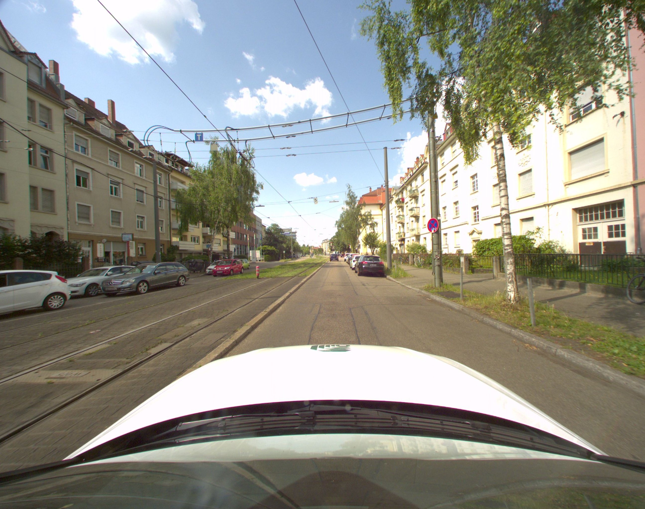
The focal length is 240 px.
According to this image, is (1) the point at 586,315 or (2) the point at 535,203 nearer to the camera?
(1) the point at 586,315

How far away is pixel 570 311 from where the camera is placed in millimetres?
5467

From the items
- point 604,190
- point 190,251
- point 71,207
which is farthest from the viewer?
point 190,251

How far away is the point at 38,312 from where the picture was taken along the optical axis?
796 cm

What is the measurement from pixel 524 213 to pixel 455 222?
32.6ft

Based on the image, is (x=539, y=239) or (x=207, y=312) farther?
(x=539, y=239)

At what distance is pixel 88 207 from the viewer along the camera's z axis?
2323cm

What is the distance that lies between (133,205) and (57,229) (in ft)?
28.2

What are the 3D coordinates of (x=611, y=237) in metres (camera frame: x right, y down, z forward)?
(15.85, -0.87, 13.44)

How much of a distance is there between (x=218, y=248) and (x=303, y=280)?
4080 cm

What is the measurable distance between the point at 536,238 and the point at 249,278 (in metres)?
19.1

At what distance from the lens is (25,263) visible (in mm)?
13876

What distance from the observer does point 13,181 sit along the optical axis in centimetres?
1658

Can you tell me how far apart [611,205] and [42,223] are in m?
39.1

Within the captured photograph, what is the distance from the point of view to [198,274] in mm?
24119

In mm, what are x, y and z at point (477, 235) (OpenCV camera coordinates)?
(14249, -1651, 22846)

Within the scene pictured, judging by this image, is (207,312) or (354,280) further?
(354,280)

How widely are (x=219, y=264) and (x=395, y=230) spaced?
42.5 m

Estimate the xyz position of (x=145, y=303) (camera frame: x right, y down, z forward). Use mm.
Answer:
(-6301, 1716, 8383)

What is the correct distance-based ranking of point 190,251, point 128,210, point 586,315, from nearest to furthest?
point 586,315, point 128,210, point 190,251

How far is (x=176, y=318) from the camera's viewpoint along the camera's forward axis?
19.8 feet

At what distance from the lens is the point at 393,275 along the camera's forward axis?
15.0 m

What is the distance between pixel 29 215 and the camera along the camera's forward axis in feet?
57.2
